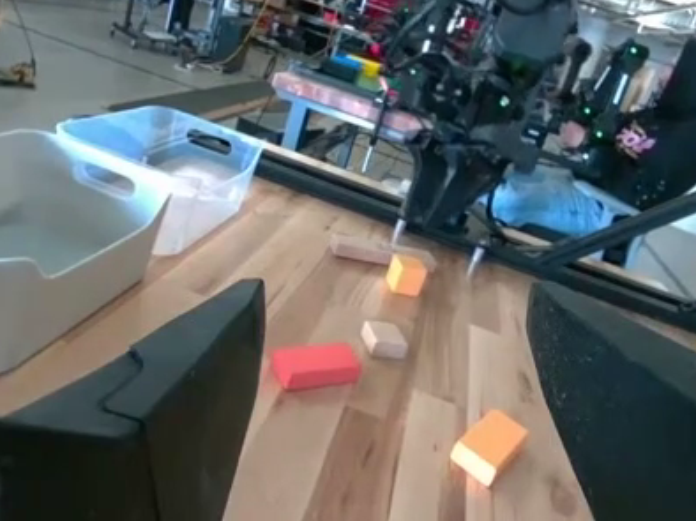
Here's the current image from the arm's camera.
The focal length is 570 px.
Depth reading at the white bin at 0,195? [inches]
17.7 in.
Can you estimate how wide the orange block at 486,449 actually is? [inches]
1.2 in.
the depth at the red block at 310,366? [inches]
15.4 in.
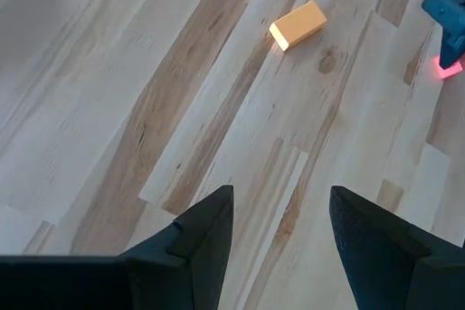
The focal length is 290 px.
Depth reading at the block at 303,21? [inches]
12.4 in.
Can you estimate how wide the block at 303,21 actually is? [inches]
1.2 in.
